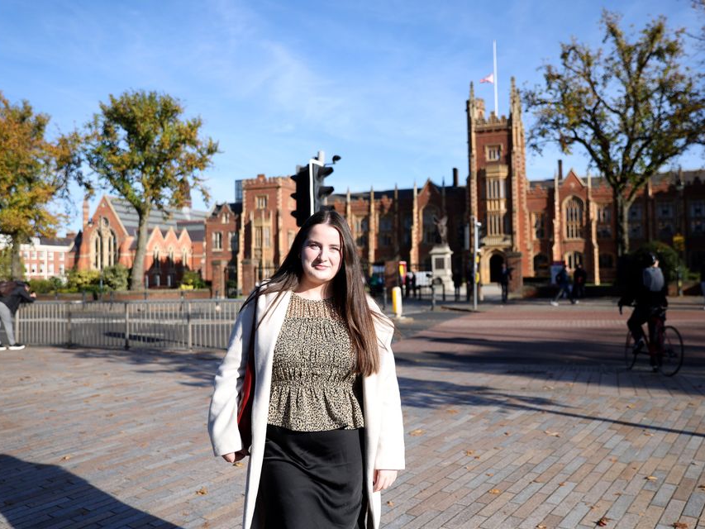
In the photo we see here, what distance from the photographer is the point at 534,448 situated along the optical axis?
17.0 ft

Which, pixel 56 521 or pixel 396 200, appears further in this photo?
pixel 396 200

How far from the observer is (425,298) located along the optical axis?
32508 millimetres

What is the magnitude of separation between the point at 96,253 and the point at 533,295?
61.7 m

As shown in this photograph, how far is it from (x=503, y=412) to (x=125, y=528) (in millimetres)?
4268

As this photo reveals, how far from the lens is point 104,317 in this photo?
14.0 m

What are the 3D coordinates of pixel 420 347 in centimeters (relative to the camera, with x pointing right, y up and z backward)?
(147, -180, -1252)

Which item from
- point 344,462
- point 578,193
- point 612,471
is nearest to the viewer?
point 344,462

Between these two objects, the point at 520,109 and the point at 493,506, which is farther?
the point at 520,109

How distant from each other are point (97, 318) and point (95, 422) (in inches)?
341

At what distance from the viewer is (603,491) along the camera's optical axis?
4.13 m

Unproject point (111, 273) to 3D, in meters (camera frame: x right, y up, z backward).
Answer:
(-16.95, -0.61, -41.12)

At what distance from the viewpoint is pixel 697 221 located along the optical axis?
58206mm

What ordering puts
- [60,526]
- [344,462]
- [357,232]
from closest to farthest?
1. [344,462]
2. [60,526]
3. [357,232]

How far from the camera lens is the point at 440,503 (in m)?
3.97

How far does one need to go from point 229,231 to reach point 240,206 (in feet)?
18.6

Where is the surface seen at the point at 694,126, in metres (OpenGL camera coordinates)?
(14.30, 5.75, -23.90)

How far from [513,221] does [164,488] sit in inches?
2290

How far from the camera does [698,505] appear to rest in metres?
3.81

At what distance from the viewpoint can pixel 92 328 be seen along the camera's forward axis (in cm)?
1402

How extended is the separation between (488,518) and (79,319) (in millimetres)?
12488

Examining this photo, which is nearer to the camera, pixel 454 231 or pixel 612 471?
pixel 612 471

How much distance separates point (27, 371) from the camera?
32.1ft
